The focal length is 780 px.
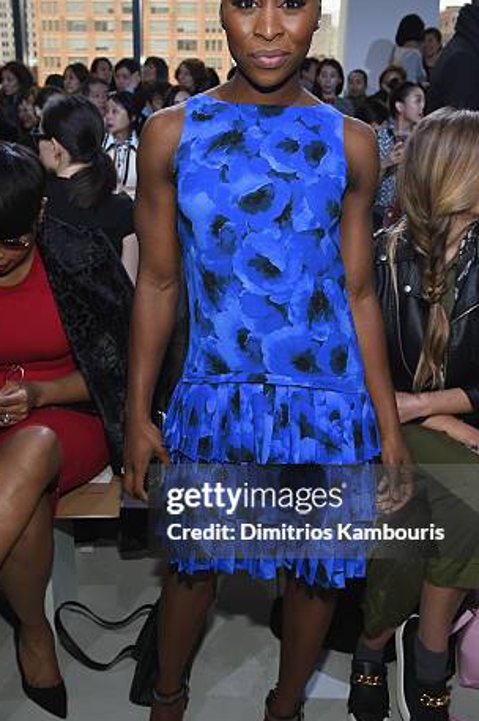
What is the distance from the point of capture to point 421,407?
178 cm

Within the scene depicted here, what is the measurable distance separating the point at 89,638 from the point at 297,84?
4.89 ft

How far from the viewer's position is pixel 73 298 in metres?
1.77

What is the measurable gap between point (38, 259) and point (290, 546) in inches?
35.2

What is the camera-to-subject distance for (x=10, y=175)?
1.62 meters

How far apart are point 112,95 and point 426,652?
135 inches

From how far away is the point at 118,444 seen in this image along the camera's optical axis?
184 centimetres

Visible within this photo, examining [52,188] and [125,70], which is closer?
[52,188]

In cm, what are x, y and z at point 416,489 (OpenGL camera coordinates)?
(39, -29, -173)

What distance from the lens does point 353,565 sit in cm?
145

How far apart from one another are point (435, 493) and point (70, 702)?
98 cm

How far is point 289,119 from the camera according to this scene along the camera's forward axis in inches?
50.9

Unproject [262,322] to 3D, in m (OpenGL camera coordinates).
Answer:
(0.04, 0.06, -1.33)

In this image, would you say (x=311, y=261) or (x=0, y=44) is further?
(x=0, y=44)

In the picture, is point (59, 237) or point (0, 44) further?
point (0, 44)

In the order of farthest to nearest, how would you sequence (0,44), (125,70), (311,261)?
(0,44), (125,70), (311,261)

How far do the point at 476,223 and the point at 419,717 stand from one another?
44.3 inches

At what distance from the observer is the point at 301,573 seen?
146cm

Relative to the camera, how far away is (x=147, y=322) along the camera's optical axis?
4.71 ft

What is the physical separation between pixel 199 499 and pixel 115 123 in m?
3.20

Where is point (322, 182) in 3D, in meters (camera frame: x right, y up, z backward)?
(0.14, 0.29, -1.28)

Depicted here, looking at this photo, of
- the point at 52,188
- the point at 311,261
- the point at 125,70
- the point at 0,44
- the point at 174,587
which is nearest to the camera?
the point at 311,261

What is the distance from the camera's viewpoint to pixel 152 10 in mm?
8935
